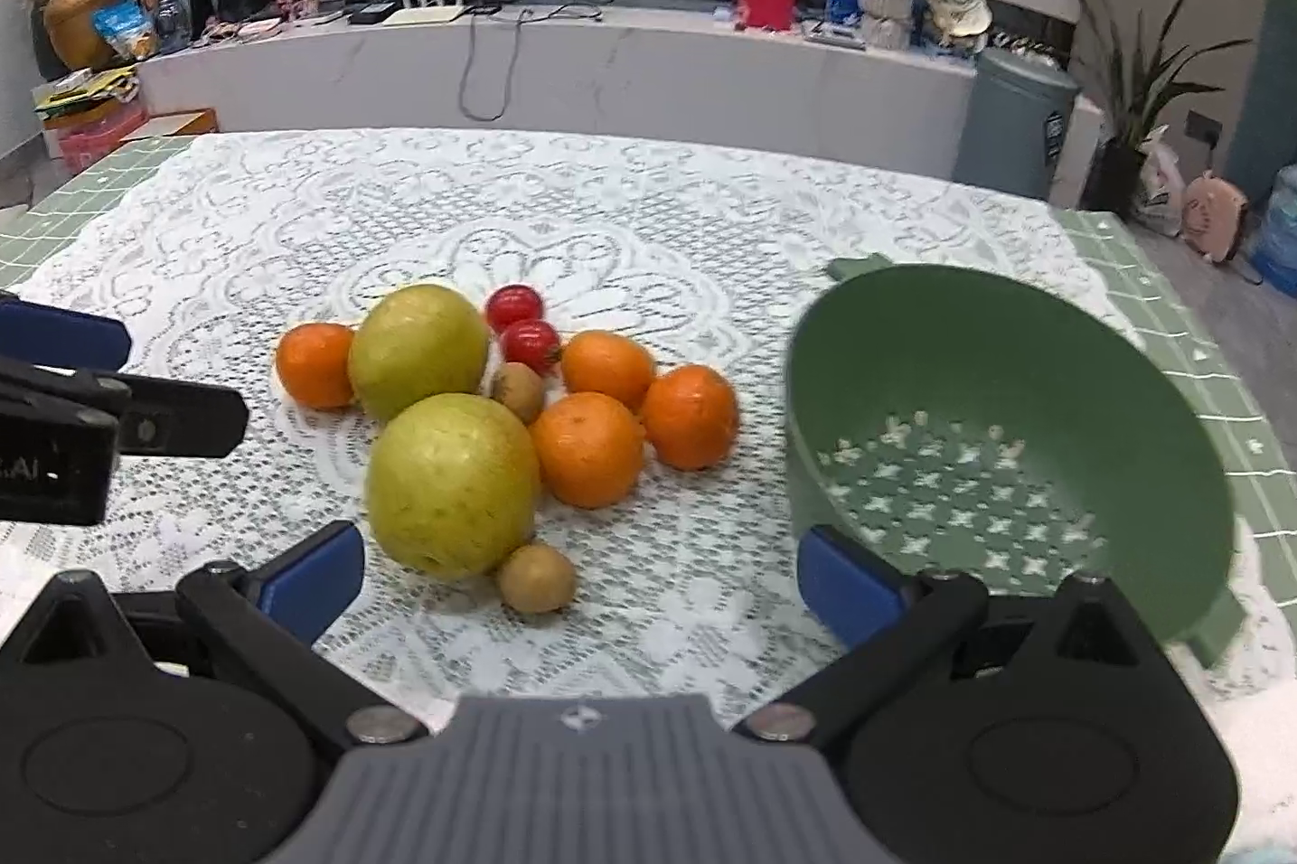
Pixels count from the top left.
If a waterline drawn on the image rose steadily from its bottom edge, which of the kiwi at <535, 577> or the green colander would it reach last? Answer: the green colander
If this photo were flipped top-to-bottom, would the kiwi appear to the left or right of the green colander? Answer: left
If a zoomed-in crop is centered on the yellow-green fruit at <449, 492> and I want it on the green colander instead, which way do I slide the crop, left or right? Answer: right
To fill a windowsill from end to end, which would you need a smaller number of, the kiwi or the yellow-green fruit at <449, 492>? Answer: the yellow-green fruit
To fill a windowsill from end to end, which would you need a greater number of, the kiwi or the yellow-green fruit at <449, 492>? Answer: the kiwi
